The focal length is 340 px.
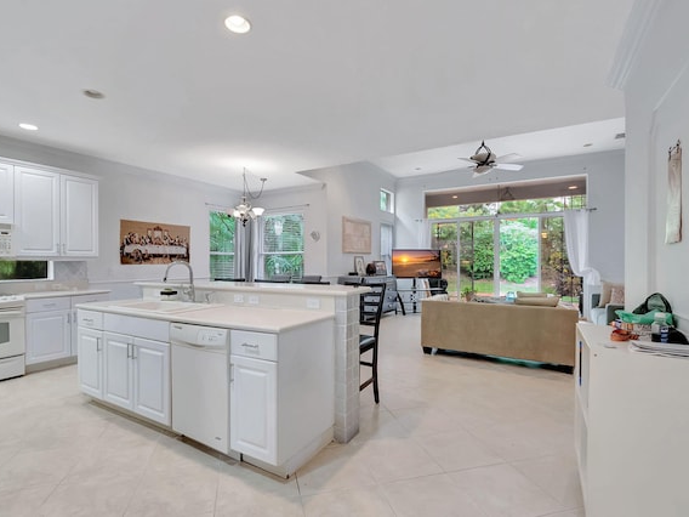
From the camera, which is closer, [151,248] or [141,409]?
[141,409]

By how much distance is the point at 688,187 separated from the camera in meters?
1.59

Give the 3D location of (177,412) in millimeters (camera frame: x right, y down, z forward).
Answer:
(-1139, 1044, 2292)

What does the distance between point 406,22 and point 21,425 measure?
12.9 feet

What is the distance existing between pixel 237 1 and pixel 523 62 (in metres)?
1.96

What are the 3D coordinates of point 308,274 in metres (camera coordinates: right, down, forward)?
(-0.71, 0.32, 6.67)

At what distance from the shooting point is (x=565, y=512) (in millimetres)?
1782

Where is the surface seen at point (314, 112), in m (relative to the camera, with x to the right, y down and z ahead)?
(-0.29, -1.39, 3.24)

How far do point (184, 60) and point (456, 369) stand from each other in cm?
400

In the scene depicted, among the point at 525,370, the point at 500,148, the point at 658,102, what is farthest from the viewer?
the point at 500,148

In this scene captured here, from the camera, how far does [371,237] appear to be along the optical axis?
7996 millimetres

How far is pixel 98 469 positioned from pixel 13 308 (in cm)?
264

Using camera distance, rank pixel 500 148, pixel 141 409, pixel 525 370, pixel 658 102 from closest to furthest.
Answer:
pixel 658 102 → pixel 141 409 → pixel 525 370 → pixel 500 148

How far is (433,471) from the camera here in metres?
2.10

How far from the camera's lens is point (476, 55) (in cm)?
238

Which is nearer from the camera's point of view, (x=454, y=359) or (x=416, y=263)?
(x=454, y=359)

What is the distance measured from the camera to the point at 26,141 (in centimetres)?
395

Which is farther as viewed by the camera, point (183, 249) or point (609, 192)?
point (609, 192)

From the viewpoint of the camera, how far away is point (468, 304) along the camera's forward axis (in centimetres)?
445

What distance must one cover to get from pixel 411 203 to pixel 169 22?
758cm

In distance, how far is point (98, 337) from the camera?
2737 millimetres

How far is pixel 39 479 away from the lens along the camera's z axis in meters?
1.92

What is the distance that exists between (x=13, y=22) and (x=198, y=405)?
2554 mm
